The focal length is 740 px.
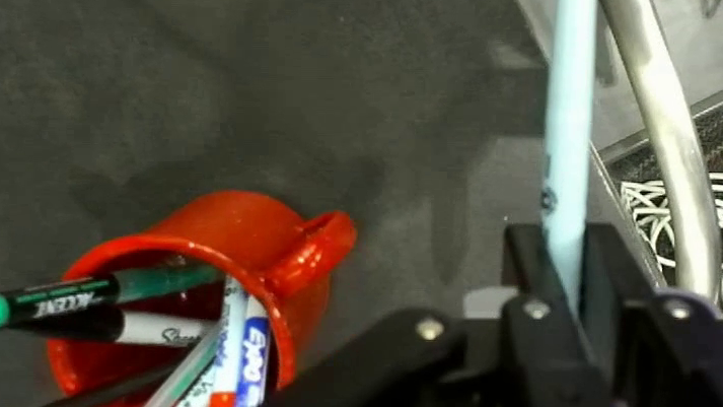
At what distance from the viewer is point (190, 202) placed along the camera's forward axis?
337 mm

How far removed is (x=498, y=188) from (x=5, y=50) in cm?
22.8

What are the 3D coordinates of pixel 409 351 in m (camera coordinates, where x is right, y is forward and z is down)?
(0.007, 0.112, 0.022)

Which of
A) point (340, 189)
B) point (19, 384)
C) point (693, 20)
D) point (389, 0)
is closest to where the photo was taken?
point (389, 0)

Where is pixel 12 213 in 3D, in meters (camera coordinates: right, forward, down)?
(-0.165, 0.373, 0.005)

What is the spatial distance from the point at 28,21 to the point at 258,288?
175mm

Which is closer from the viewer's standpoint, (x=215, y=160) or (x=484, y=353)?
(x=484, y=353)

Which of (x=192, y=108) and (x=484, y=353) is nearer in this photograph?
(x=484, y=353)

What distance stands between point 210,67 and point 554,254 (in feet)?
0.699

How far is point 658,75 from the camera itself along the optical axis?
366mm

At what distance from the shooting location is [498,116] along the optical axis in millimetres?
309

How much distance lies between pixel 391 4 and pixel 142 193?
0.145 m

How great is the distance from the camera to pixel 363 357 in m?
0.112

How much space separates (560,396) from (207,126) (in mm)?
269

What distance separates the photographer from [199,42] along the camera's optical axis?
1.078ft

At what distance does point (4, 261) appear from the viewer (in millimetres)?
381

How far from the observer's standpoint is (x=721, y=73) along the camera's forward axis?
108.6 cm

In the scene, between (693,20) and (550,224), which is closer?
(550,224)

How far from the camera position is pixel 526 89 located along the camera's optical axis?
303 millimetres

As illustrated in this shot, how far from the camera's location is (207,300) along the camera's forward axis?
0.343 metres

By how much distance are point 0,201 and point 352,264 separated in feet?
0.562

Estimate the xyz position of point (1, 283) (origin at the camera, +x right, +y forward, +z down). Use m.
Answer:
(-0.176, 0.385, 0.039)

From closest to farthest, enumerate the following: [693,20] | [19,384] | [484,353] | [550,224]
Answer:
[484,353]
[550,224]
[19,384]
[693,20]
